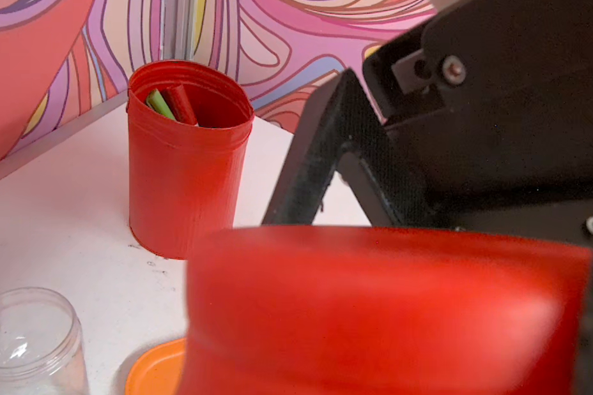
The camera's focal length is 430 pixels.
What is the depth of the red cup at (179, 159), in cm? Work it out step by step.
Real span ≈ 9.8 cm
Opposite edges: (129, 159), (243, 159)
Span in the image = 243 - 129 = 114 px
Depth = focal length · real span / span in the image = 430 · 9.8 / 114 = 37.0 cm
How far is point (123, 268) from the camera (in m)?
0.417
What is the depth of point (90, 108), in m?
0.584
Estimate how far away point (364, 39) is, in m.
0.635
